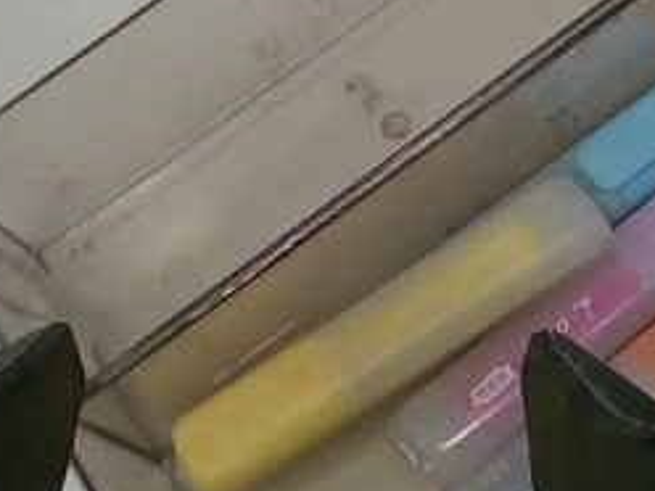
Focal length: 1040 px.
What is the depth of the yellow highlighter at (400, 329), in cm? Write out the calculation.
Real size ≈ 12.1 cm
Endpoints: (185, 472), (593, 202)
Apparent size = √((593 - 185)² + (472 - 202)²) = 489 px
Distance from the camera = focal length × real size / apparent size = 1040 × 12.1 / 489 = 25.7 cm
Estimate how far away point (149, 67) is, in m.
0.28
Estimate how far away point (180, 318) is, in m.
0.23
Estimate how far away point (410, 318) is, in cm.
25.9
